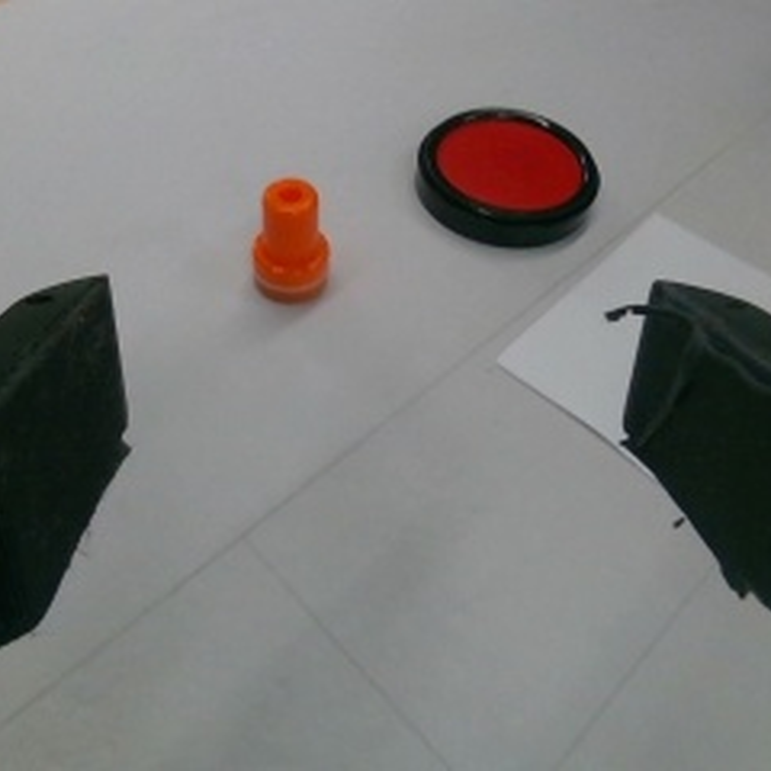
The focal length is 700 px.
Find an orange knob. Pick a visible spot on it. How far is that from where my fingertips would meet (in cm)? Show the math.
Where the fingertips would meet: pixel (361, 355), depth ~ 10.8 cm
Orange knob: pixel (290, 248), depth ~ 22.1 cm
Ahead = object depth - fingertip depth = 22.1 - 10.8 = 11.3 cm
Right of the fingertips ~ -1.7 cm
Down from the fingertips ~ -3.9 cm
Distance = sqrt(ahead**2 + right**2 + down**2) = sqrt(11.3**2 + (-1.7)**2 + (-3.9)**2) = 12.1 cm
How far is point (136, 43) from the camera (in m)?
0.322
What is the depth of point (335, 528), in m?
0.189
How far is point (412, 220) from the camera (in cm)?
26.1
